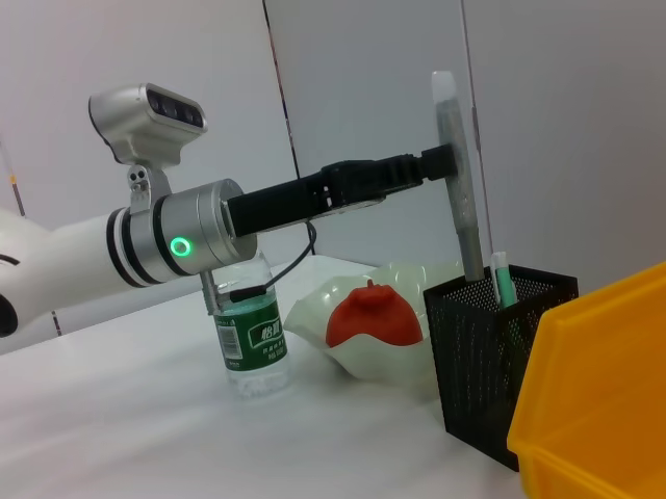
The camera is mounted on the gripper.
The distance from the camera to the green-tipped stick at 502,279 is 17.4 inches.
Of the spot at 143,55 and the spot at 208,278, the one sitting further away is the spot at 143,55.
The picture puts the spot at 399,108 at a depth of 30.4 inches.
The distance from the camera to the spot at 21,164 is 32.9 inches.
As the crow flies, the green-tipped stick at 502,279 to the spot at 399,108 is 15.2 inches.
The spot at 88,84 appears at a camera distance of 33.8 inches.
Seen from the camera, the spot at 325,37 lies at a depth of 33.8 inches.
